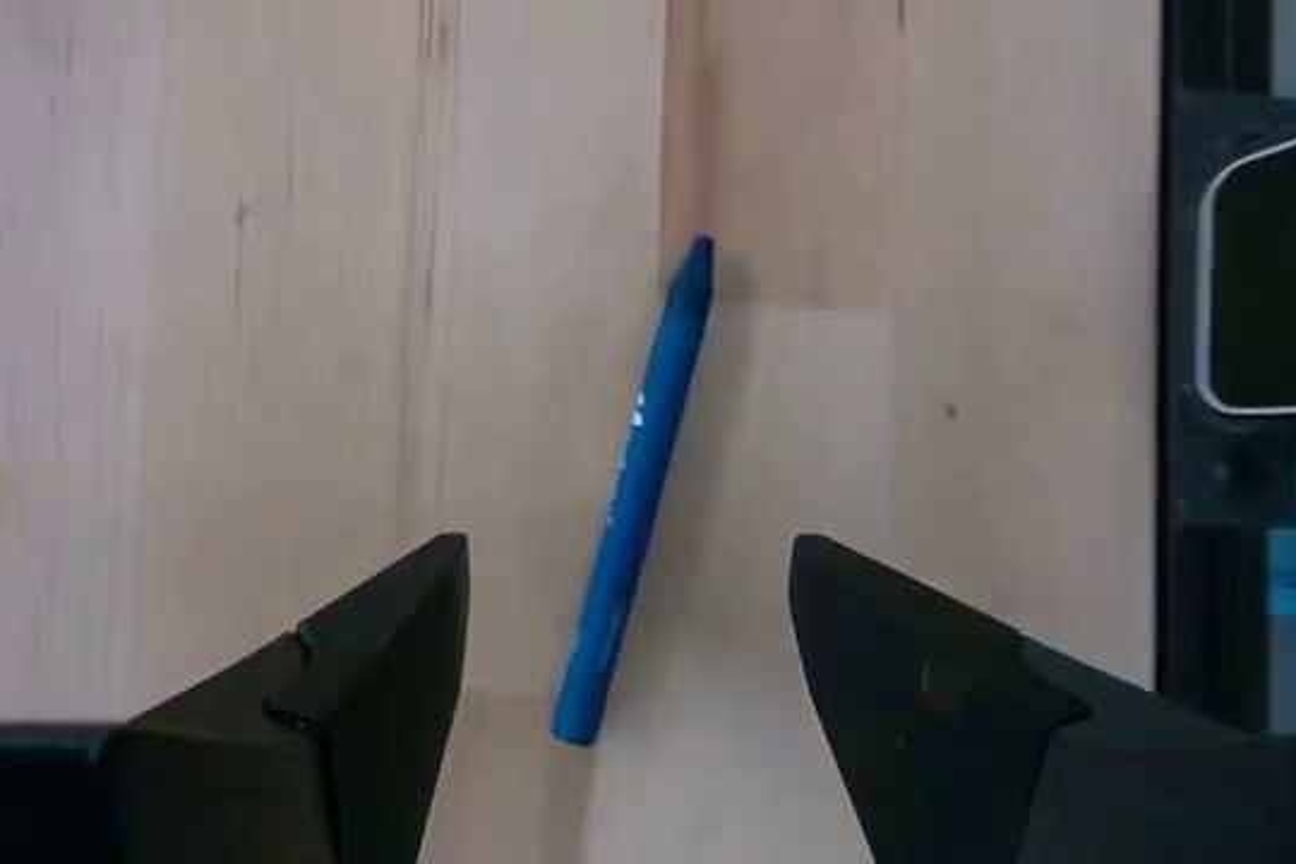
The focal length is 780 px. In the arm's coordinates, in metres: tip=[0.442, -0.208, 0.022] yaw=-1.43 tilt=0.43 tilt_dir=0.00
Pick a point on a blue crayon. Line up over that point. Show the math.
Blue crayon: at (637, 490)
Going straight down, the gripper lands at: (625, 561)
Gap right in the picture ≈ 0.002 m
Gap up in the picture ≈ 0.012 m
Picture right, in the arm's axes = (cos(yaw), sin(yaw)) = (cos(-1.43), sin(-1.43)) = (0.140, -0.990)
Picture up, in the arm's axes = (-sin(yaw), cos(yaw)) = (0.990, 0.140)
Move = gap right × picture right + gap up × picture up = 0.002 × (0.140, -0.990) + 0.012 × (0.990, 0.140) = (0.012, 0.000) m
Target = tip + move = (0.442, -0.208) + (0.012, 0.000) = (0.454, -0.208) m
Length of the move = √(0.012² + 0.000²) = 0.012 m
Lined up to begin with (within 0.02 m)? 0.012 < 0.02, so yes
